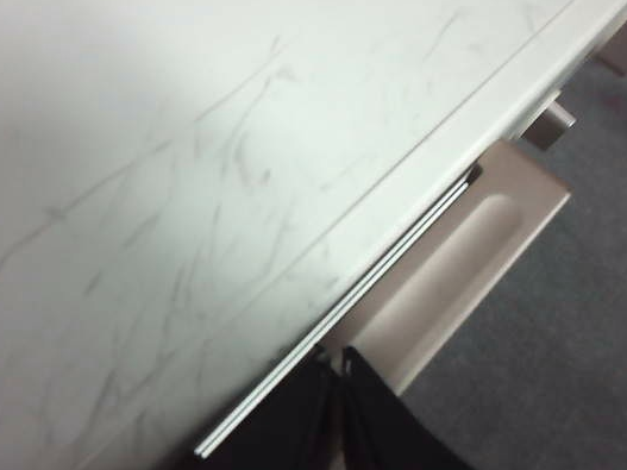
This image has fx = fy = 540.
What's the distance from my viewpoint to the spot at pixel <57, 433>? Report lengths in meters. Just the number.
0.106
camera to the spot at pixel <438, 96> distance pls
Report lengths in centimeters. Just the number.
13.9
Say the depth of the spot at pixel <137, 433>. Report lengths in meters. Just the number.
0.108
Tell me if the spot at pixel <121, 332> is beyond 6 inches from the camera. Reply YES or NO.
NO
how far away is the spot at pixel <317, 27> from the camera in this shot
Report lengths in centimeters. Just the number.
14.1
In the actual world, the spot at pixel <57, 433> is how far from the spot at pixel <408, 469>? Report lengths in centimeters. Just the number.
7.0
